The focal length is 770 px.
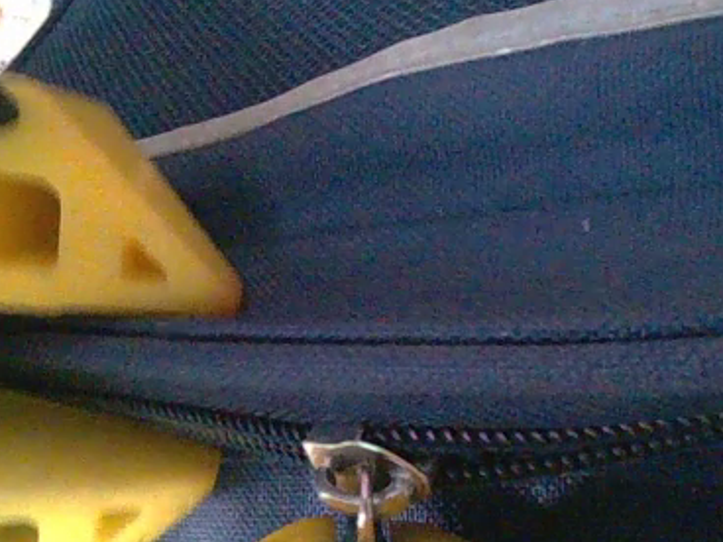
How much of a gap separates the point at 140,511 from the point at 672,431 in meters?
0.064

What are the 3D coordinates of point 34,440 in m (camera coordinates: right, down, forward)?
(-0.044, 0.023, 0.102)

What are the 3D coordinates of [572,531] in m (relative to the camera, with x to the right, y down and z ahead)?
(0.027, 0.033, 0.097)

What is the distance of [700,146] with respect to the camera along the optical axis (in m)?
0.094

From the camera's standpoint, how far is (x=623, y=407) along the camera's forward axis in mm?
79

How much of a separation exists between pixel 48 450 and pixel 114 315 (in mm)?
20

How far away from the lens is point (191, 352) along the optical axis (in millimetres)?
95

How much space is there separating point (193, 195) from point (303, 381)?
0.169 ft

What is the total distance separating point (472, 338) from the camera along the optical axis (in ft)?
0.274

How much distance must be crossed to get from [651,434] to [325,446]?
1.33 inches

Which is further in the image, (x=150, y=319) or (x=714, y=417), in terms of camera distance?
(x=150, y=319)

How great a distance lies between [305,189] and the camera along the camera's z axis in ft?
0.390

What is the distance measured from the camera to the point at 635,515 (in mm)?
93

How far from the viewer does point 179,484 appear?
0.323 feet

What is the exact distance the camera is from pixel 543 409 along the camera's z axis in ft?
0.264

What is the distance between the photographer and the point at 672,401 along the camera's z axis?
77 mm

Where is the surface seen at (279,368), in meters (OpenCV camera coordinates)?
(-0.010, 0.011, 0.089)

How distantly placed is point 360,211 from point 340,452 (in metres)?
0.043

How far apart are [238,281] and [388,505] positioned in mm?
38
